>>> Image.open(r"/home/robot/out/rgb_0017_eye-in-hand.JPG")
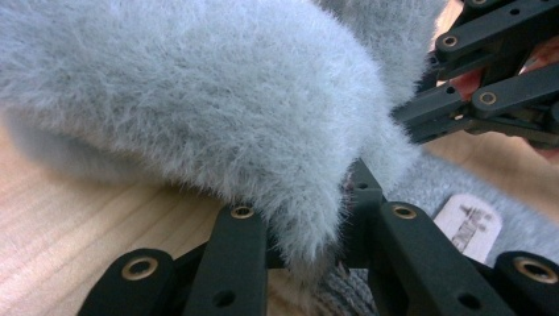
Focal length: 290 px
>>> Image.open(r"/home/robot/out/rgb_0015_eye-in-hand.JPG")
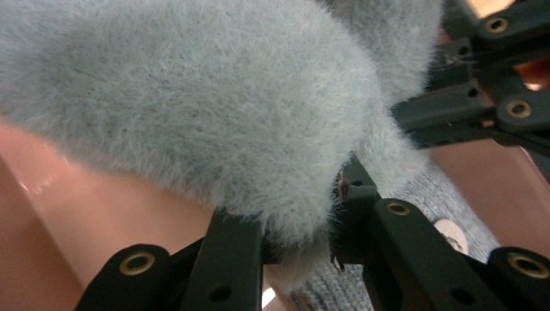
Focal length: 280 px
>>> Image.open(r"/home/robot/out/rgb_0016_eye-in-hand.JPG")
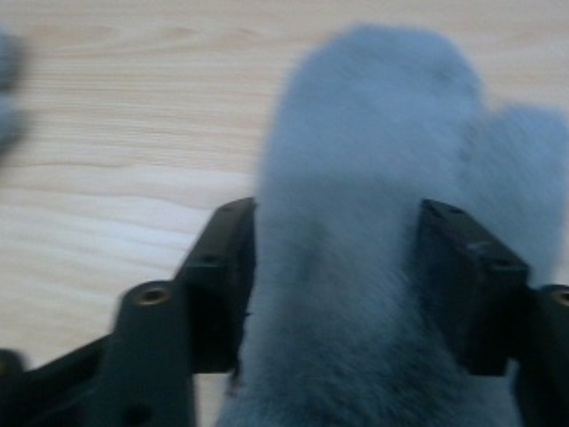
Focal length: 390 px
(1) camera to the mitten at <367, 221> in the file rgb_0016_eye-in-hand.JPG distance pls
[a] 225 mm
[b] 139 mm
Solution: b
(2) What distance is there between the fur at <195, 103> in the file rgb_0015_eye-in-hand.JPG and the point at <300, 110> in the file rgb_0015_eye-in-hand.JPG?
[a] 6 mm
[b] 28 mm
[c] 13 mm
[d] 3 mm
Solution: b
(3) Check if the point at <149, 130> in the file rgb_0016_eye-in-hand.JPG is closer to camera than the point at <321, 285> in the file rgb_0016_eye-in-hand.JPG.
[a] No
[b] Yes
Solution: a
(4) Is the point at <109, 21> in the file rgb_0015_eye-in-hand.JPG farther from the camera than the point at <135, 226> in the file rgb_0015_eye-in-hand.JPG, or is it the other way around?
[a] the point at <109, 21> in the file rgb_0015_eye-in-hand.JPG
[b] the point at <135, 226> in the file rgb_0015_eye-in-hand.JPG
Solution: b
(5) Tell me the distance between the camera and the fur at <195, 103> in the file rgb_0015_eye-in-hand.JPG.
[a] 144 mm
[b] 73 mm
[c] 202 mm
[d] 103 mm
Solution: b
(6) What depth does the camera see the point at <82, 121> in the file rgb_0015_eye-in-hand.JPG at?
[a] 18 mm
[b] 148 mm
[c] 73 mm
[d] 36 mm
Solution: c
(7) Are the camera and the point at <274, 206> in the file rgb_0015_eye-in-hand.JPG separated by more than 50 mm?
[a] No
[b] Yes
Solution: b
